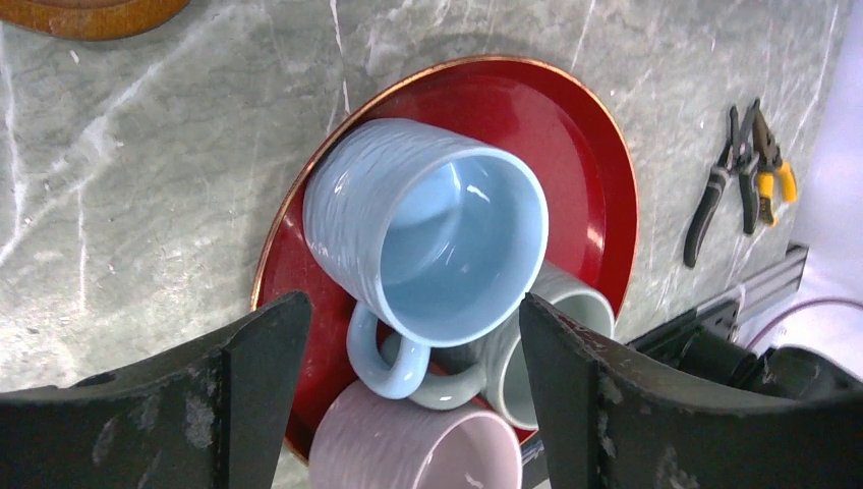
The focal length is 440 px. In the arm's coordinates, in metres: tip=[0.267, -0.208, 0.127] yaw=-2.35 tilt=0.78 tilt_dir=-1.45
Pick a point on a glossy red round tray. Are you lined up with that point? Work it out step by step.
Glossy red round tray: at (502, 99)
Spot straight below the gripper: (373, 270)
Error right in the picture ≈ 0.126 m
Error up in the picture ≈ 0.068 m
Picture right, in the arm's axes = (cos(yaw), sin(yaw)) = (cos(-2.35), sin(-2.35)) = (-0.703, -0.711)
Picture up, in the arm's axes = (-sin(yaw), cos(yaw)) = (0.711, -0.703)
Move = error right · picture right + error up · picture up = 0.126 · (-0.703, -0.711) + 0.068 · (0.711, -0.703) = (-0.040, -0.137) m
New position = tip + move = (0.267, -0.208) + (-0.040, -0.137) = (0.227, -0.345) m
Length of the move = √((-0.040)² + (-0.137)²) = 0.143 m
Lined up (within 0.02 m)? 0.143 ≥ 0.02, so no
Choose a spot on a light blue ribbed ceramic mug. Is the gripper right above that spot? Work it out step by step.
Light blue ribbed ceramic mug: at (426, 209)
Spot straight below the gripper: (373, 270)
Error right in the picture ≈ 0.061 m
Error up in the picture ≈ 0.007 m
Picture right, in the arm's axes = (cos(yaw), sin(yaw)) = (cos(-2.35), sin(-2.35)) = (-0.703, -0.711)
Picture up, in the arm's axes = (-sin(yaw), cos(yaw)) = (0.711, -0.703)
Move = error right · picture right + error up · picture up = 0.061 · (-0.703, -0.711) + 0.007 · (0.711, -0.703) = (-0.038, -0.048) m
New position = tip + move = (0.267, -0.208) + (-0.038, -0.048) = (0.229, -0.256) m
Length of the move = √((-0.038)² + (-0.048)²) = 0.061 m
Lined up (within 0.02 m)? 0.061 ≥ 0.02, so no
